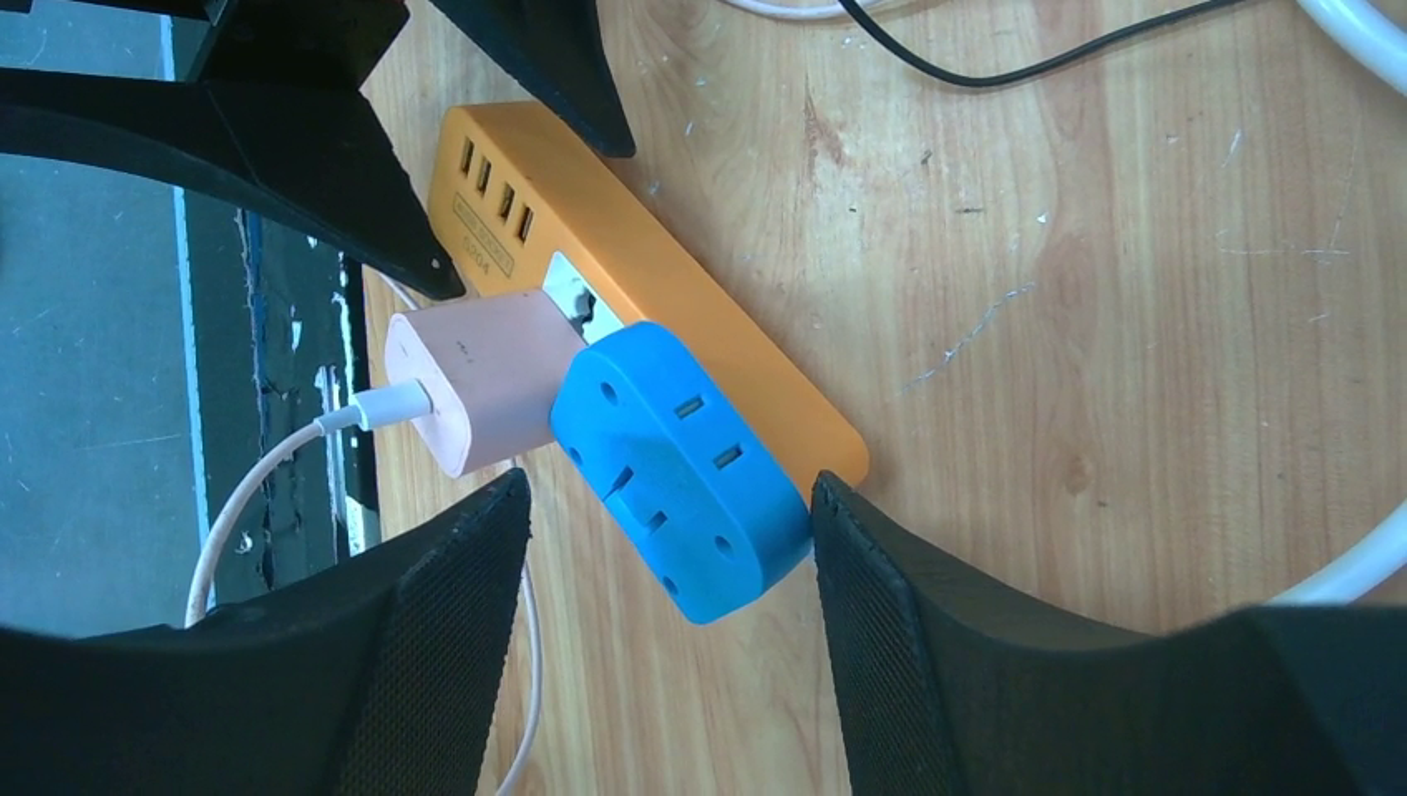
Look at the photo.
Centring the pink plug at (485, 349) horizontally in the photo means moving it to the right.
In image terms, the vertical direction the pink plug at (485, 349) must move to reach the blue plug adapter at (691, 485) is down.
